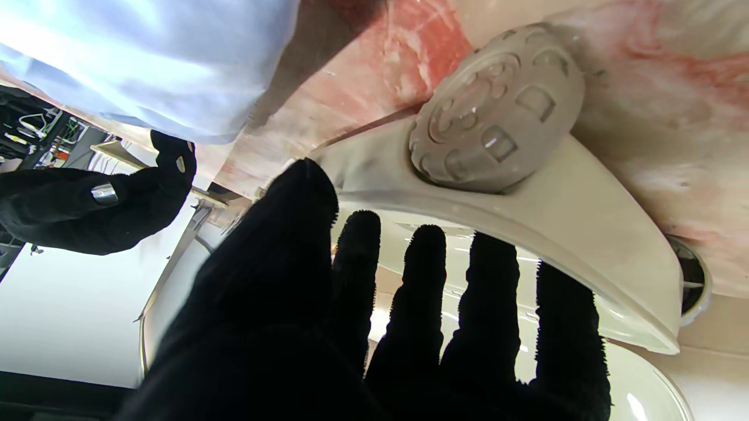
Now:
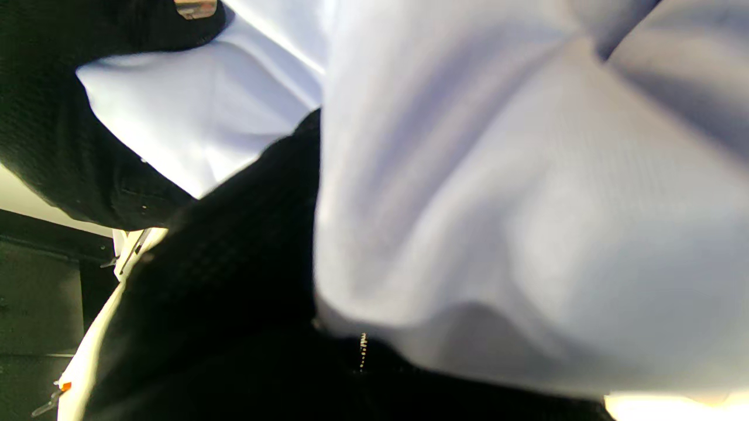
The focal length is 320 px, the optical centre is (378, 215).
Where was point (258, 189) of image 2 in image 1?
moved
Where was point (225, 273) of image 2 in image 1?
moved
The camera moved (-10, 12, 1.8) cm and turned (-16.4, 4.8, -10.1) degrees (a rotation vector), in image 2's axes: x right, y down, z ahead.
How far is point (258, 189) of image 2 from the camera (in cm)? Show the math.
In image 1: it moved, so can't triangulate
Estimated depth: about 6.2 cm
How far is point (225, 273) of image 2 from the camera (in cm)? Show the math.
In image 1: it moved, so can't triangulate
Estimated depth: about 5.7 cm
